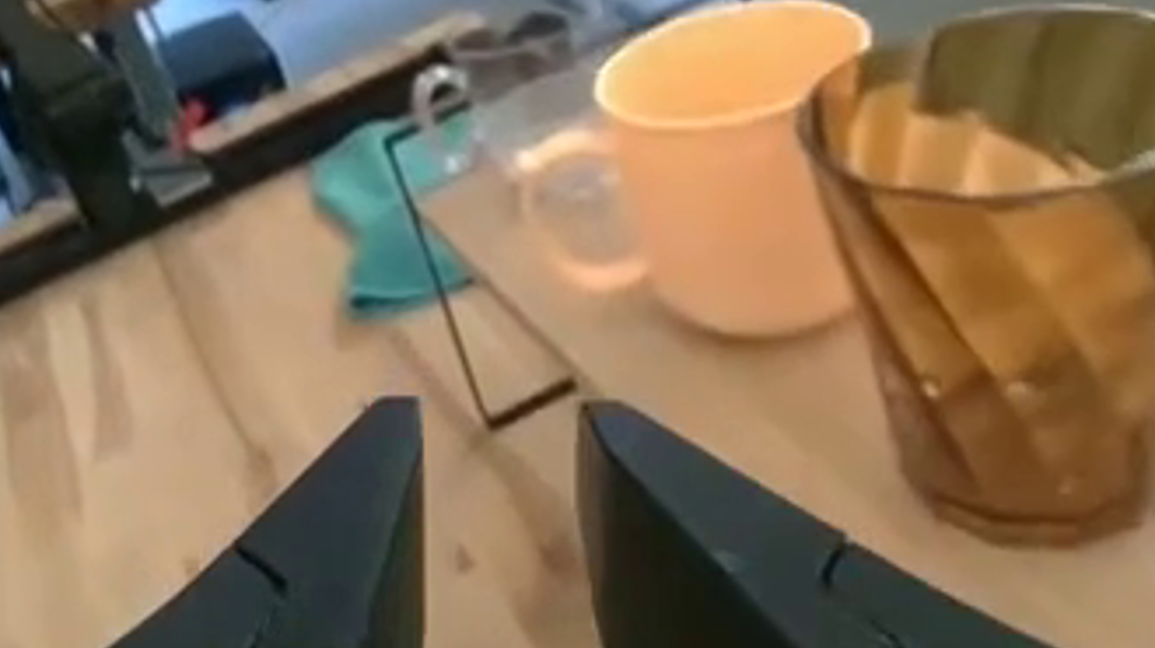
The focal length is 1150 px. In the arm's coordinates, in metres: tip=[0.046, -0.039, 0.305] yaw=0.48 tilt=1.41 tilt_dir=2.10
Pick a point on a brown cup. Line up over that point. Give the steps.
Brown cup: at (1027, 257)
Going straight down, the gripper lands: below the picture
Offset right in the picture ≈ 0.098 m
Offset up in the picture ≈ 0.121 m
Picture right, in the arm's axes = (cos(yaw), sin(yaw)) = (cos(0.48), sin(0.48)) = (0.887, 0.462)
Picture up, in the arm's axes = (-sin(yaw), cos(yaw)) = (-0.462, 0.887)
Move = offset right × picture right + offset up × picture up = 0.098 × (0.887, 0.462) + 0.121 × (-0.462, 0.887) = (0.031, 0.153) m
Target = tip + move = (0.046, -0.039) + (0.031, 0.153) = (0.077, 0.114) m
Distance to move = √(0.031² + 0.153²) = 0.156 m
Lined up before the move (within 0.02 m)? 0.156 ≥ 0.02, so no
